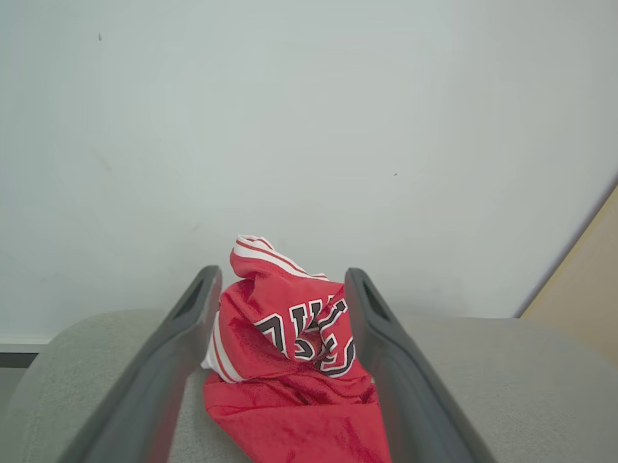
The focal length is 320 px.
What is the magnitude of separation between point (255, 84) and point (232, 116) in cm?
5.9

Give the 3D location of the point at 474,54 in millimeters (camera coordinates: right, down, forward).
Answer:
(303, -325, 615)

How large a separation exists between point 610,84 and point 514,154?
0.981ft

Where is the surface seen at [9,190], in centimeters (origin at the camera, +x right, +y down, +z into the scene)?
(-43.2, -6.2, 41.7)

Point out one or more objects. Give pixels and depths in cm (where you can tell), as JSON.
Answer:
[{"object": "grey seat", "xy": [519, 386]}, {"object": "white wall", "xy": [261, 129], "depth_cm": 52.6}]

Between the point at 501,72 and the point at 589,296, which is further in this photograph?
the point at 589,296

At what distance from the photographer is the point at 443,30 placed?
572 millimetres

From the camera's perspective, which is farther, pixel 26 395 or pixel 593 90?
pixel 593 90

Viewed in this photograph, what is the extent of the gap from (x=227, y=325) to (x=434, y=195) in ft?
2.046

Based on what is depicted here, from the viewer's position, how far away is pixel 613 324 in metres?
0.799

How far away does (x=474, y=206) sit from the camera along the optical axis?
2.617 ft

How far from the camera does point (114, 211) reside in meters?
0.488

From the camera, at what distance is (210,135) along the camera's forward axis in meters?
0.500

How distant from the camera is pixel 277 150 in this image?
55.2 cm

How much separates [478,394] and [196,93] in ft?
1.821

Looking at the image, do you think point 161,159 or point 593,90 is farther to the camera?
point 593,90

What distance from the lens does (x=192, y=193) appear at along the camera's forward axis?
20.71 inches

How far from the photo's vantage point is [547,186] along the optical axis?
0.871 meters
